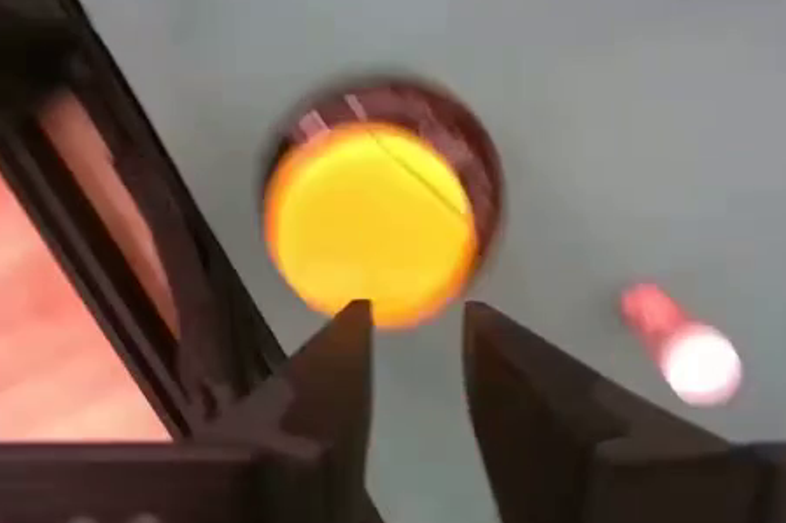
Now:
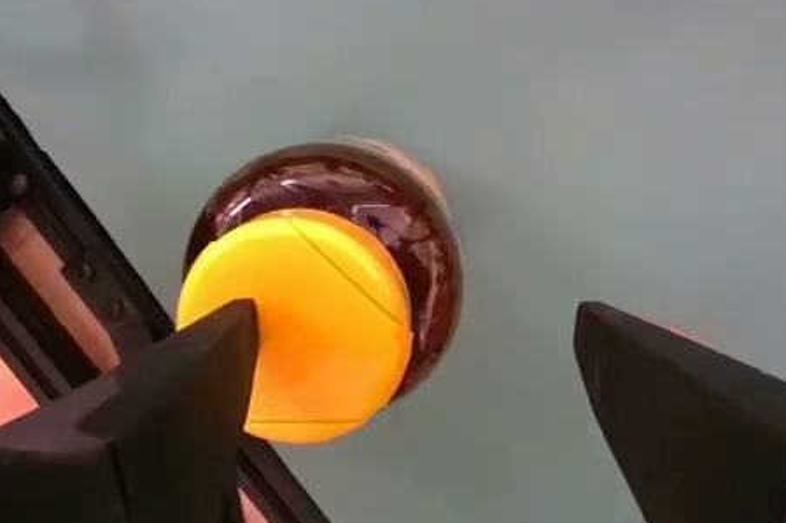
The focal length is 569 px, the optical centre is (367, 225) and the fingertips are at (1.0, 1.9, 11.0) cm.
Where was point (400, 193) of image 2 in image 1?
[459, 129]
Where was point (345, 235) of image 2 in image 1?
[423, 149]
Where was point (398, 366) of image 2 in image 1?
[465, 265]
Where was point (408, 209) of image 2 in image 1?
[465, 142]
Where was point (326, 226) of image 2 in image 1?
[407, 141]
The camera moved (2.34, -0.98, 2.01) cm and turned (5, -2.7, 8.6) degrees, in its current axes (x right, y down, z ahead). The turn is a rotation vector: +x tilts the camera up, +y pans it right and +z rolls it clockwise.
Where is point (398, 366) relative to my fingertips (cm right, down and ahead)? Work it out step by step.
Match in image 1: (465, 265)
Lens distortion: small
Without the rotation = (465, 265) rotated by (-5, 2.7, -8.6) degrees = (503, 298)
Shift in x = 503 − 398 = 105 px
Pixels from centre = 503 − 367 = 136 px
Depth = (focal length × move right − pixels from centre × move ahead) / shift = (569 × 2.34 − 136 × 2.01) / 105 = (1331.46 − 273.36) / 105 = 1058.1 / 105 = 10.1 cm
Right of the camera = (x − centre x) × depth / focal length = (398 − 367) × 10.1 / 569 = 0.6 cm
Down from the camera = (y − centre y) × depth / focal length = (366 − 225) × 10.1 / 569 = 2.5 cm
Offset = (right, down, depth) − fingertips = (0.6, 2.5, 10.1) − (1.0, 1.9, 11.0) = (-0.4, 0.6, -0.9) cm
Between the fingers? yes
